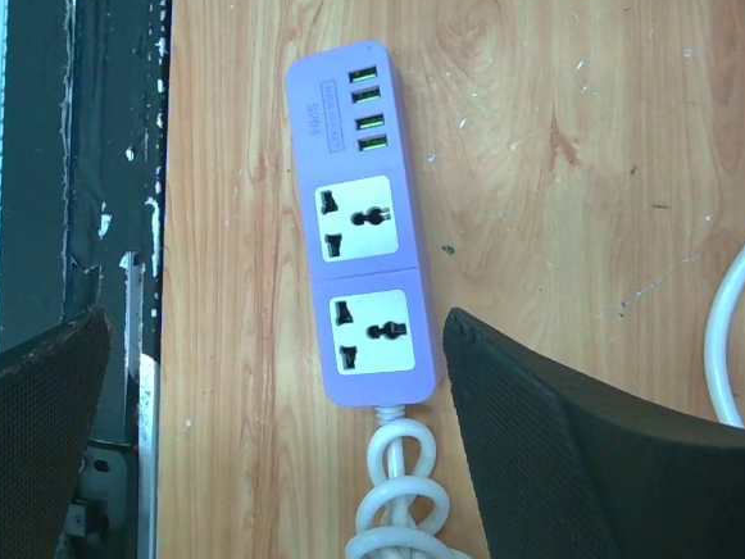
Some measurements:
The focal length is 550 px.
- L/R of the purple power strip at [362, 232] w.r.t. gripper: right
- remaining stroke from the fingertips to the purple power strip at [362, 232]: 8 centimeters
